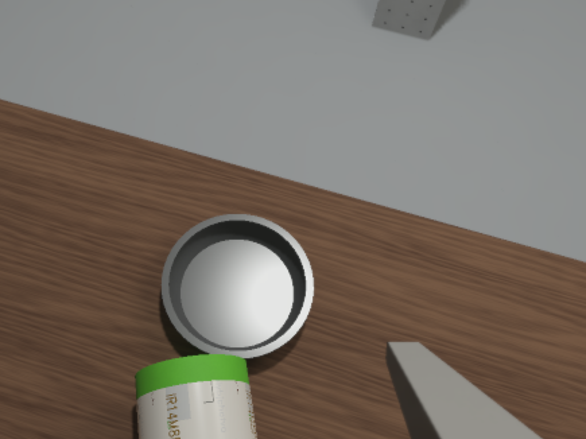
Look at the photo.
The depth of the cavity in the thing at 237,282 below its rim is 1.8 cm.
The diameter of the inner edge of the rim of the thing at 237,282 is 9.4 cm.
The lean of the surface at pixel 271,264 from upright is 90°.
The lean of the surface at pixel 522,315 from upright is 90°.
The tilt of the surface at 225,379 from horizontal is 35°.
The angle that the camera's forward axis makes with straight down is 26°.
